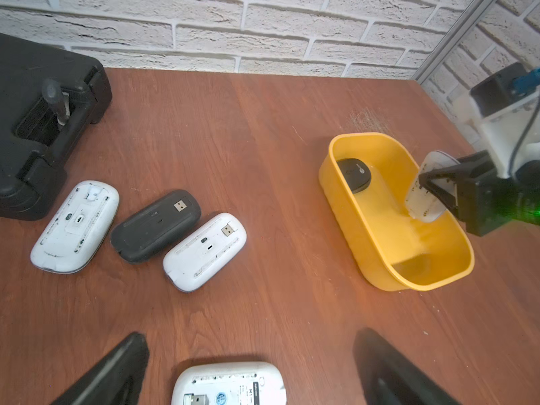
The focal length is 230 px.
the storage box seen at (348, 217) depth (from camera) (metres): 0.35
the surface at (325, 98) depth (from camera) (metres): 0.56
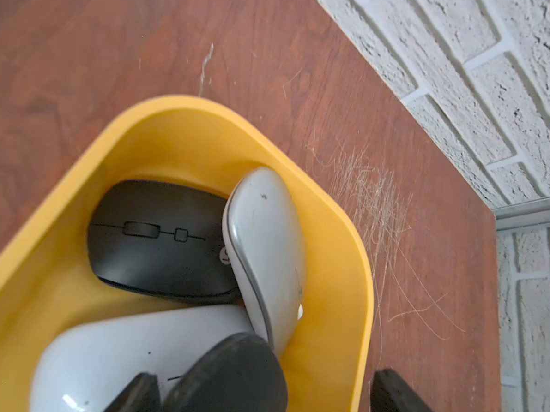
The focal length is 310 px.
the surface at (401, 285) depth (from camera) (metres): 0.32
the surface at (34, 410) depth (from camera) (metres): 0.12
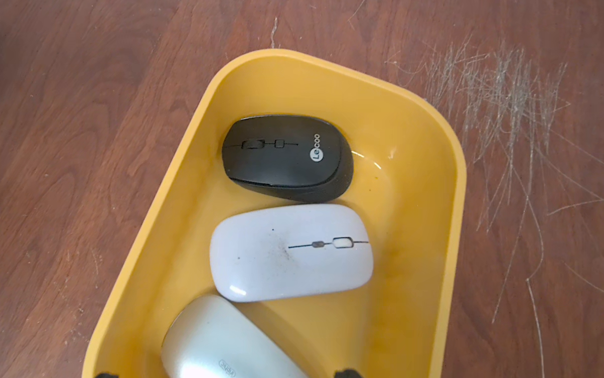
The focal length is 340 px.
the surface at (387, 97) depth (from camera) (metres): 0.24
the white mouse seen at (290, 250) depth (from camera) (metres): 0.23
